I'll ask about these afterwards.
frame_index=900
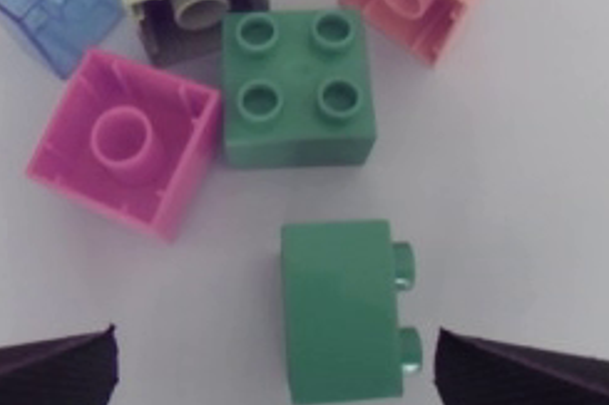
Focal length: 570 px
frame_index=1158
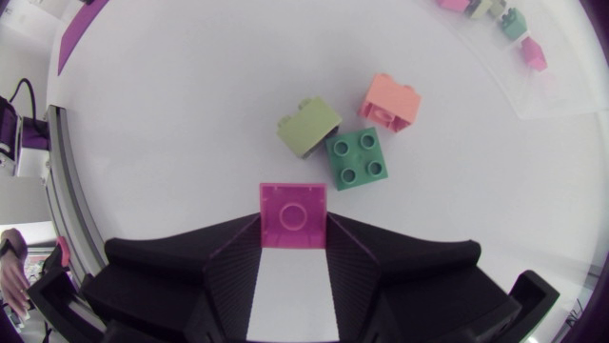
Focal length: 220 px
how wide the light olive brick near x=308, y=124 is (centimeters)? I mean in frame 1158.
about 2 cm
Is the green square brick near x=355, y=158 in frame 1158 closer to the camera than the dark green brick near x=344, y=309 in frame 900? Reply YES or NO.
NO
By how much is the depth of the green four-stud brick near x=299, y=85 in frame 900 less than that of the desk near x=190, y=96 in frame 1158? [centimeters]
4 cm
